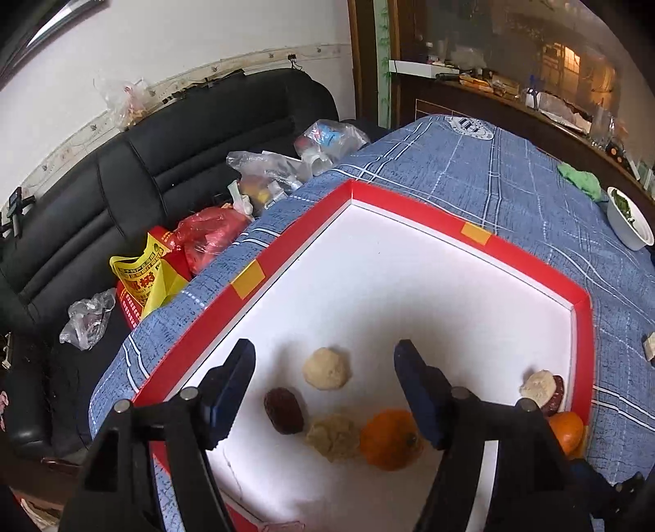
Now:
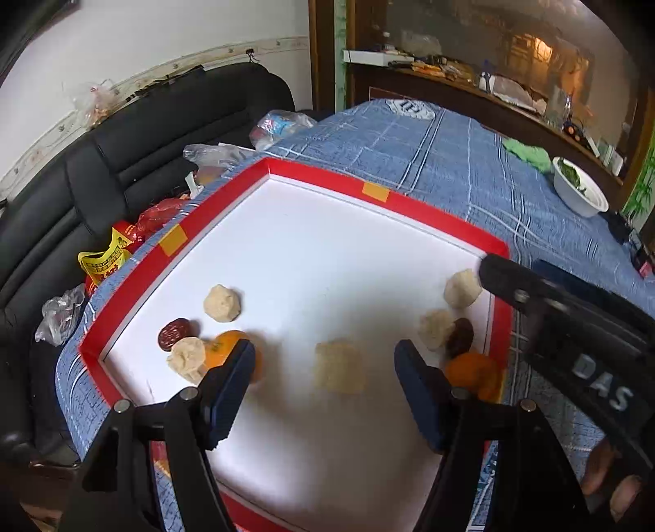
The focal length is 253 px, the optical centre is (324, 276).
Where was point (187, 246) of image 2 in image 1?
[263, 286]
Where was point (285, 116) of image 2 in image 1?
[333, 126]
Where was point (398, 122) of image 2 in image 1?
[463, 143]
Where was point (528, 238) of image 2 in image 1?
[595, 280]
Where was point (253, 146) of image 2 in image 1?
[298, 156]
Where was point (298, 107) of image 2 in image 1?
[342, 117]
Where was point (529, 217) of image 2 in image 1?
[594, 257]
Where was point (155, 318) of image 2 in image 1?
hidden
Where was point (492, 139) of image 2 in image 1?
[548, 163]
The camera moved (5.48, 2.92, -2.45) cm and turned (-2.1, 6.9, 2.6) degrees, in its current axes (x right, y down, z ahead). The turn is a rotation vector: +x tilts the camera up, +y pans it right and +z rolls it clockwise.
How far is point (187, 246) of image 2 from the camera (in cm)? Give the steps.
Match in image 1: (263, 286)
Lens distortion: too large to triangulate
Depth by eye ≈ 19.4 cm
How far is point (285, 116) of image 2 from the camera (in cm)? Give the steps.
Match in image 1: (333, 126)
Lens distortion: too large to triangulate
Depth by eye ≈ 76.8 cm
